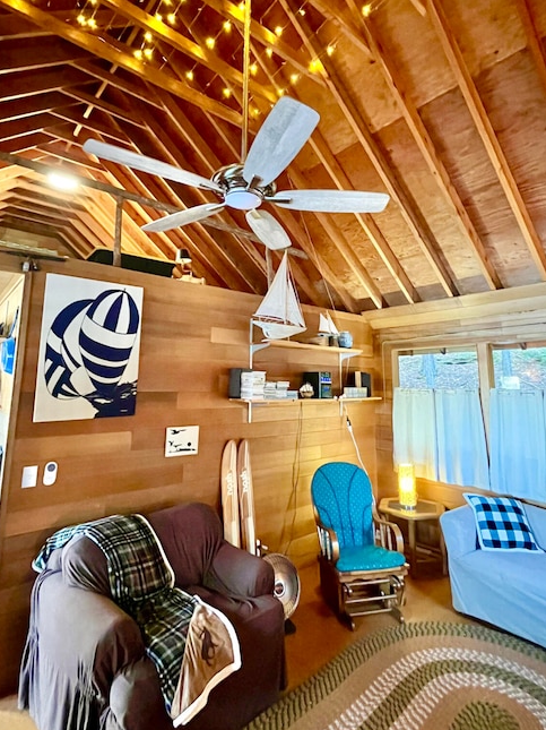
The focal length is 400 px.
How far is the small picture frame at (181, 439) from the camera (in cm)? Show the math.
Opposite edges: (164, 441), (199, 441)
True size ≈ 27.9 cm
Size in the image = 199 - 164 = 35 px
Depth = focal length × true size / size in the image = 400 × 27.9 / 35 = 318.9 cm
